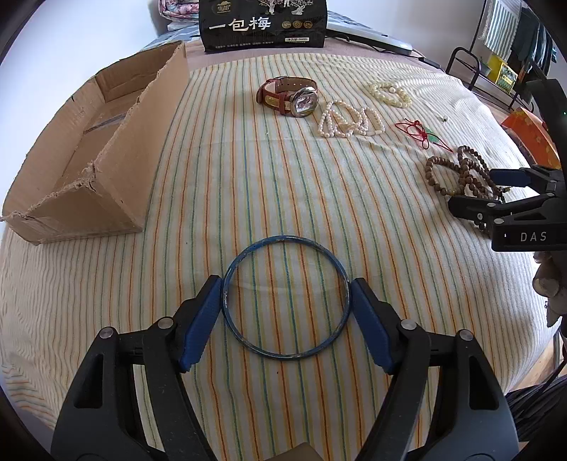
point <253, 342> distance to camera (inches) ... 4.0
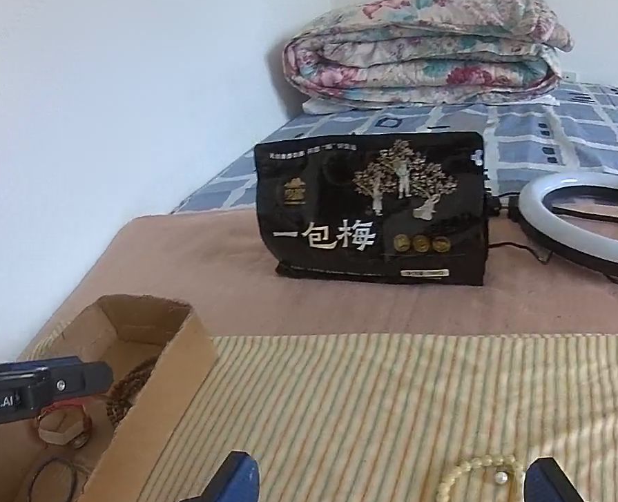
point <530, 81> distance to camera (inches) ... 36.4
